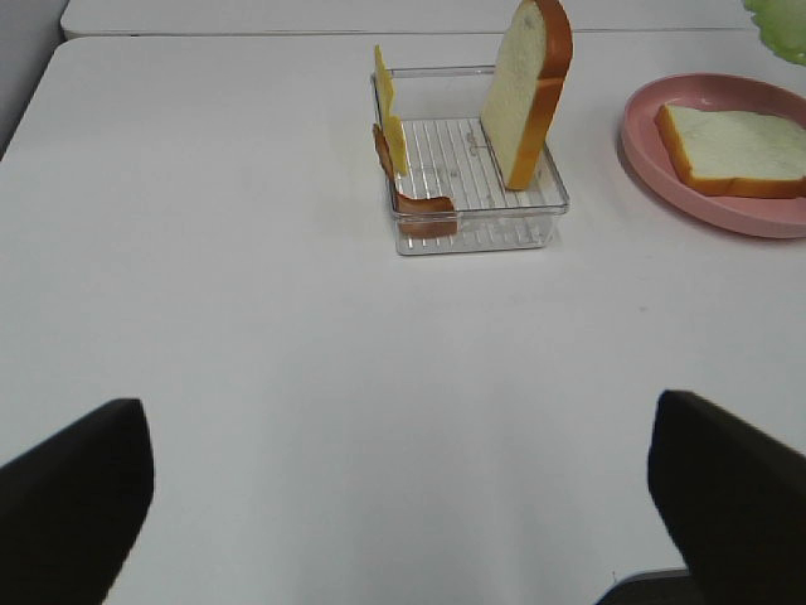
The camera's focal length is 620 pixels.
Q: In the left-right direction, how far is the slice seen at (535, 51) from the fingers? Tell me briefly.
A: 10.6 cm to the right, more or less.
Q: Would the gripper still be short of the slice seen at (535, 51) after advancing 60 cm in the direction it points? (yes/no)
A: No
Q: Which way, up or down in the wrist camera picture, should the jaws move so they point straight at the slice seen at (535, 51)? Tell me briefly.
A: Up from the camera's view.
